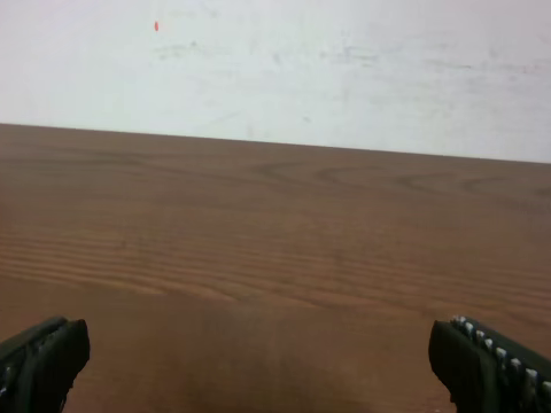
Q1. The white wall at pixel (x=293, y=57): more than 0.3 meters from the lens or not? Yes or no?
A1. Yes.

Q2. Under 0.05 meters from the camera, point (x=465, y=375)? Yes or no?
A2. No.

Q3. Of point (x=375, y=93) and point (x=201, y=367), which one is farther from the camera? Tell me briefly.
A3. Point (x=375, y=93) lies farther out.

Q4. Where along the depth axis is point (x=212, y=141), counting from the camera? Tell me briefly.
A4. Around 0.604 meters.

